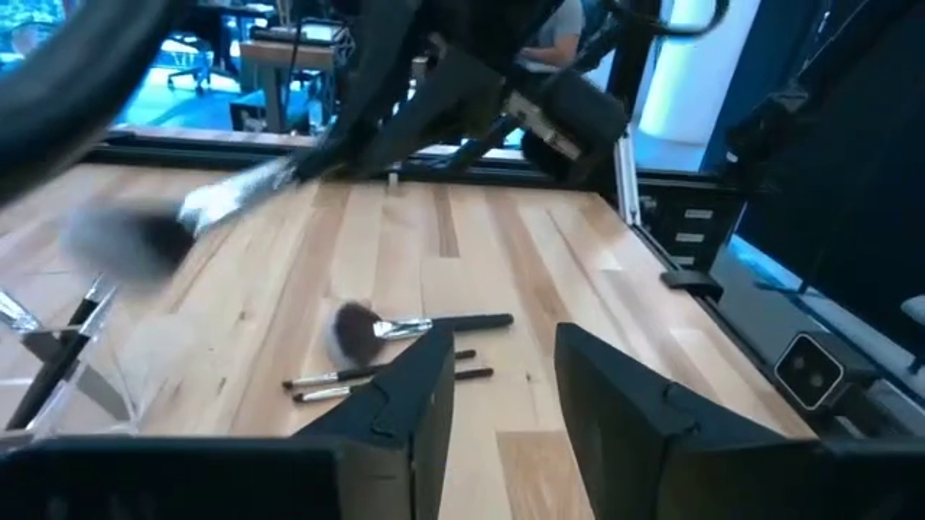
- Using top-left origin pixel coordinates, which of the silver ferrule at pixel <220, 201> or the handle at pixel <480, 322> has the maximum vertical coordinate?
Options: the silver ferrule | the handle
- the handle
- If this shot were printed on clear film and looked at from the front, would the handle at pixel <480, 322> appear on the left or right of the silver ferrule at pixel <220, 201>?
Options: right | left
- right
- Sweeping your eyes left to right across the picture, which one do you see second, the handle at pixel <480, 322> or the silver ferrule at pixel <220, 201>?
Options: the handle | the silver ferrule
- the handle
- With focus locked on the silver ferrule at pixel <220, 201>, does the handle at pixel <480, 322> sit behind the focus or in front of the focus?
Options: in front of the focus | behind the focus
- behind the focus
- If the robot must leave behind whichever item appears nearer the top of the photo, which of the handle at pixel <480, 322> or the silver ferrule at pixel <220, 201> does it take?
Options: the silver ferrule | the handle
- the handle
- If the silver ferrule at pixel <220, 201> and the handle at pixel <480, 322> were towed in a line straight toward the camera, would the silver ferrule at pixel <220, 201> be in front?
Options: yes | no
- yes
